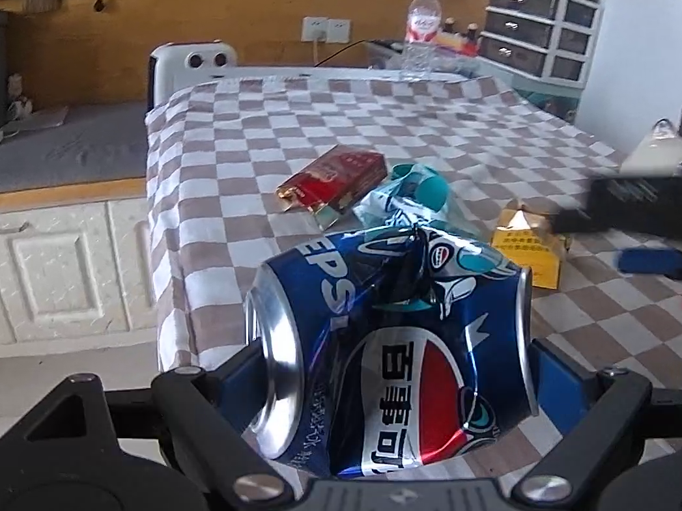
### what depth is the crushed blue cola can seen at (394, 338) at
Approximately 129 mm.

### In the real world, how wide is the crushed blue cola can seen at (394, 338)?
Approximately 69 mm.

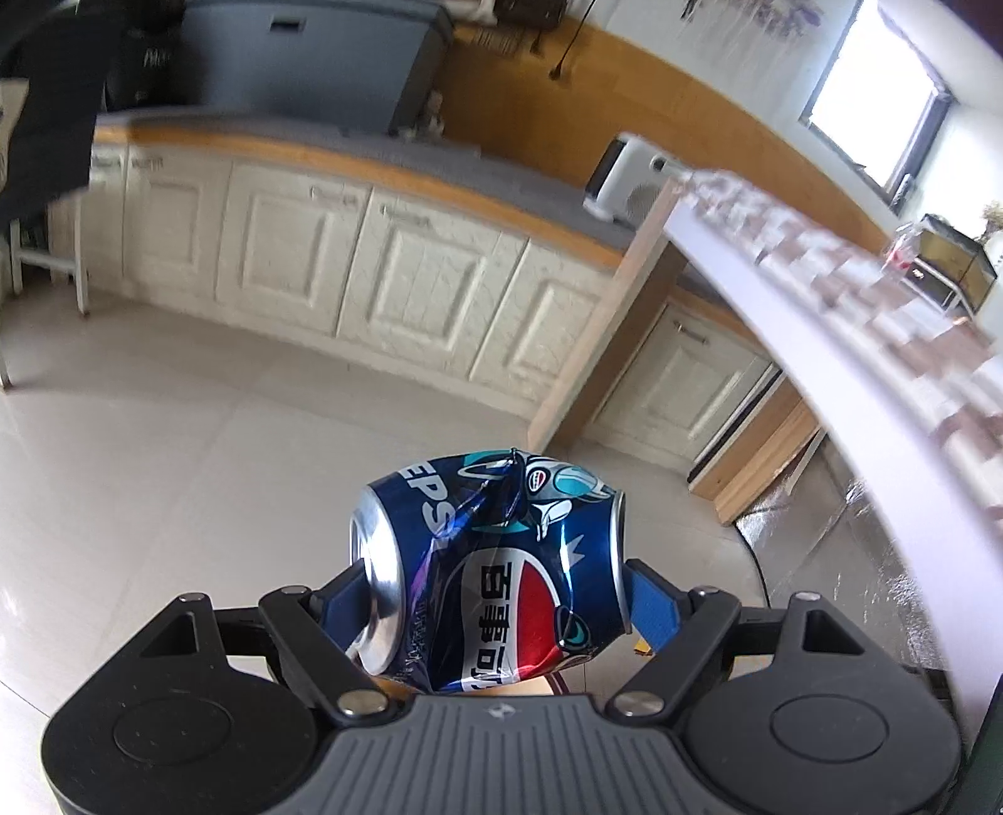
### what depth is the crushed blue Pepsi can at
Approximately 130 mm.

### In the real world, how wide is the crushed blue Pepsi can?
Approximately 71 mm.

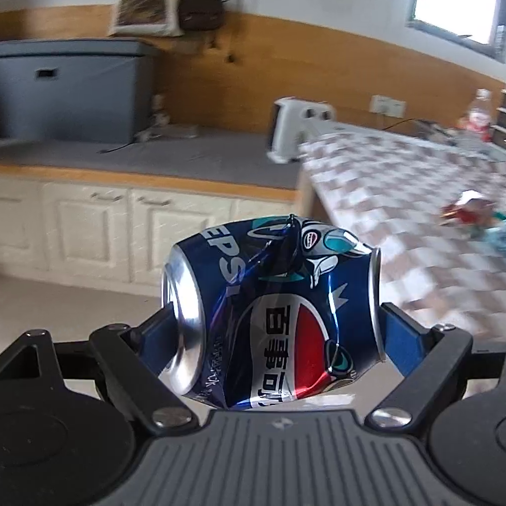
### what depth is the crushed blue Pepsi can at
Approximately 131 mm.

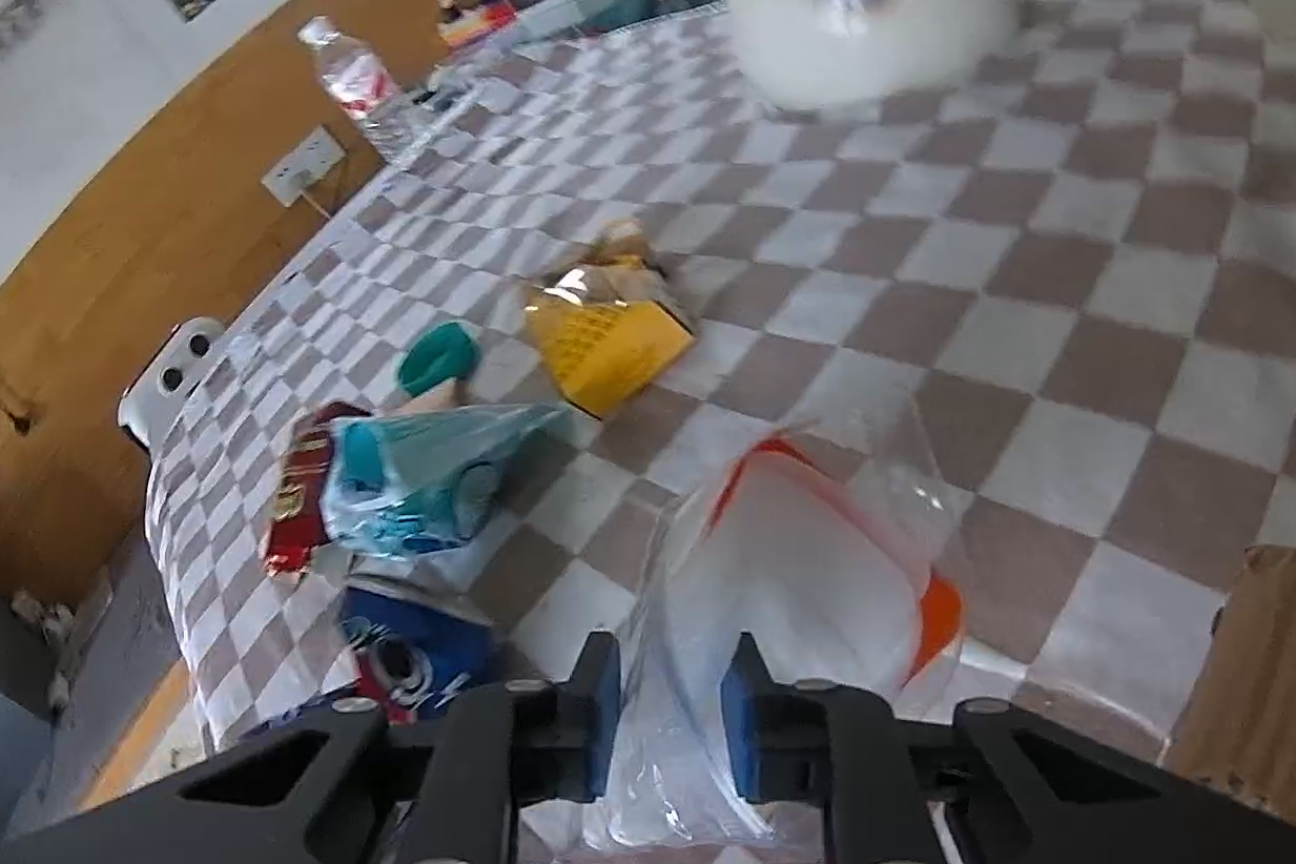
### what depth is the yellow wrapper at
Approximately 300 mm.

